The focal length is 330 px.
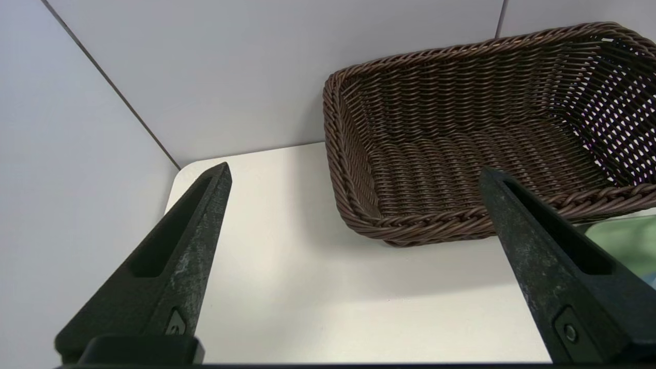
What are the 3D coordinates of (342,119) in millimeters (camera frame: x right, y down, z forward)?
(14, -63, 325)

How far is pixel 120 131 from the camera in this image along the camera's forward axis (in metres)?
0.364

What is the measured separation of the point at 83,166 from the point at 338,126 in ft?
0.791

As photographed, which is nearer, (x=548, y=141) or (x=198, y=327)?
(x=198, y=327)

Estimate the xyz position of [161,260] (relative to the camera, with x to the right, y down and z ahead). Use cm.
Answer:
(-4.0, 1.8, 8.0)

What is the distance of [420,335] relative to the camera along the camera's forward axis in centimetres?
28.3

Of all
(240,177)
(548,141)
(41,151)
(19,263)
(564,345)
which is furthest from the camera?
(240,177)

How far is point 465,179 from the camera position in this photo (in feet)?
1.157

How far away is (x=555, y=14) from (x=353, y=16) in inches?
7.77

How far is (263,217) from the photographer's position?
384 mm

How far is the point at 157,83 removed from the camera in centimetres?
36.0

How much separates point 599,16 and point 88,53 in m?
0.509

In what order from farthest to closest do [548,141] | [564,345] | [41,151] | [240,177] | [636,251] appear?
[240,177] > [548,141] > [636,251] > [41,151] > [564,345]

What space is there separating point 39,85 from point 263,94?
0.199m

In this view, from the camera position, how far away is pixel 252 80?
1.194 ft

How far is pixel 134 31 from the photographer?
31.4cm

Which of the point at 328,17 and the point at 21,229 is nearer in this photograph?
the point at 21,229

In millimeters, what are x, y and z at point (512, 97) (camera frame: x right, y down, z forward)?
(205, -97, 370)

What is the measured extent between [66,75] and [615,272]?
400 mm

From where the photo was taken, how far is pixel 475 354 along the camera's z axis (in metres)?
0.268

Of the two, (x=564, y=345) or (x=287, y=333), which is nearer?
(x=564, y=345)

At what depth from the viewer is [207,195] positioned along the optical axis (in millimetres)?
99

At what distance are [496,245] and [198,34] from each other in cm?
35.1
